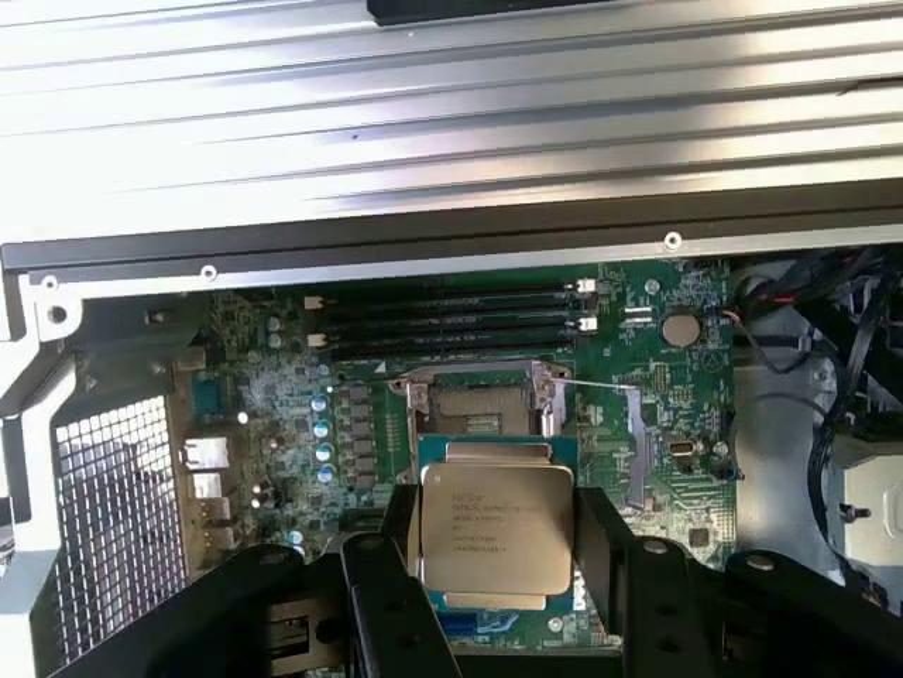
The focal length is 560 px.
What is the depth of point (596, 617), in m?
0.33
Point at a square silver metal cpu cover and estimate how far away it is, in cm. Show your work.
Location: (497, 523)
Endpoints: (496, 464), (498, 594)
Size in pixels = √((498 − 496)² + (594 − 464)²) = 130 px
True size ≈ 3.2 cm
Depth = focal length × true size / size in pixels = 560 × 3.2 / 130 = 13.8 cm
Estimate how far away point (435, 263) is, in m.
0.16
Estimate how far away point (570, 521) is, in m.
0.14
